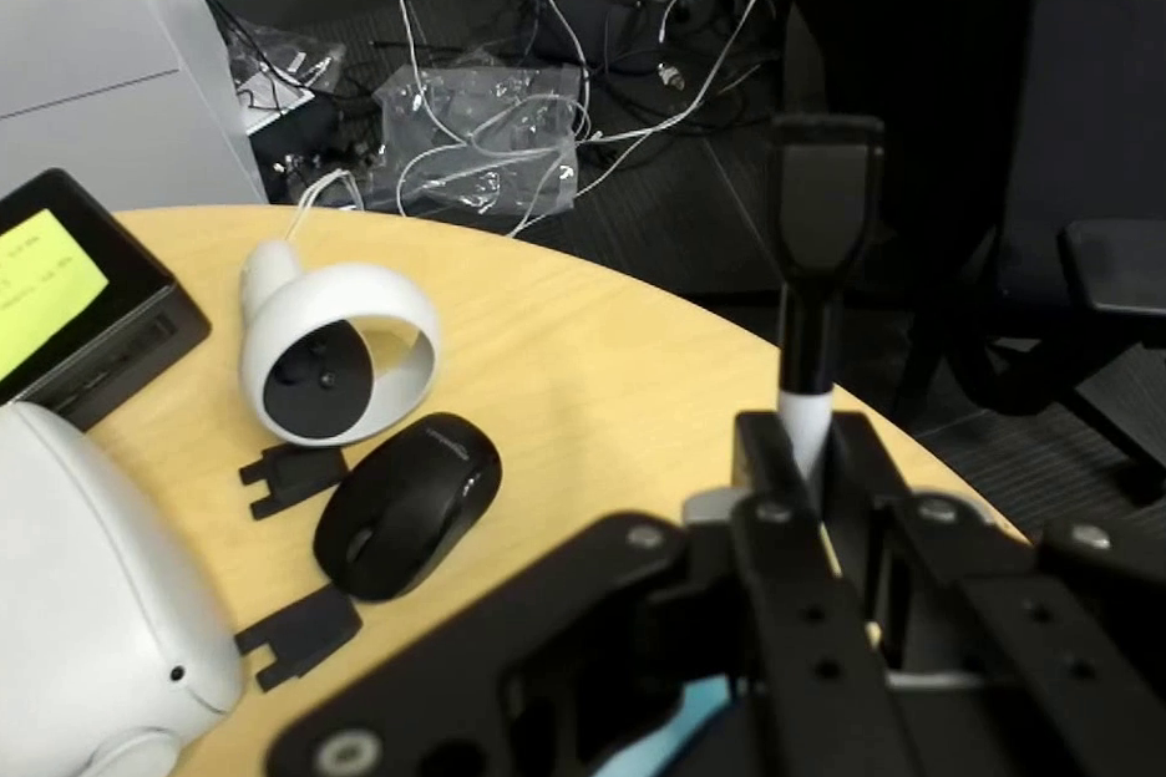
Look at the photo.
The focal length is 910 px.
[request] If you pan a magnifier downward starting at the photo's top edge, which of the black mouse or the sharpie does it pass over first?
[reply] the sharpie
[request] Going left to right through the image, is the sharpie the first of the sharpie and the white controller you would count?
[reply] no
[request] To bring the black mouse into the middle of the view after focusing on the sharpie, should I tell the operator to pan left or right?
[reply] left
[request] If the photo were flipped upside down, which of the black mouse or the white controller would end up nearer the top edge?
[reply] the black mouse
[request] To protect a centred gripper from the white controller, on which side should a bumper pad go, left or right?
[reply] left
